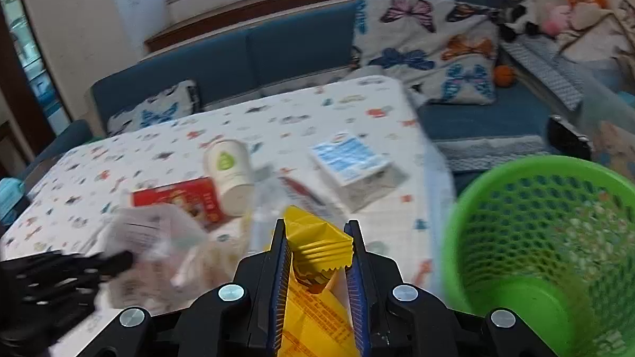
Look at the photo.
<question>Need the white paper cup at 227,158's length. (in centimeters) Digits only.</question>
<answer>10.2</answer>
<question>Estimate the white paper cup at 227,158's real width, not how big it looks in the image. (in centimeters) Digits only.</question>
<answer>5.1</answer>
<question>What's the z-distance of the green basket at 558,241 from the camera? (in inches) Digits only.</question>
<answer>13.9</answer>
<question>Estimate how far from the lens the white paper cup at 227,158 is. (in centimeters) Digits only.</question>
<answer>40.1</answer>
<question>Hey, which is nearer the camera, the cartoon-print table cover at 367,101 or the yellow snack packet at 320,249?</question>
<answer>yellow snack packet</answer>
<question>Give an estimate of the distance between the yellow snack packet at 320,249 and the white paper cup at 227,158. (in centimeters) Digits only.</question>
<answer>30.6</answer>
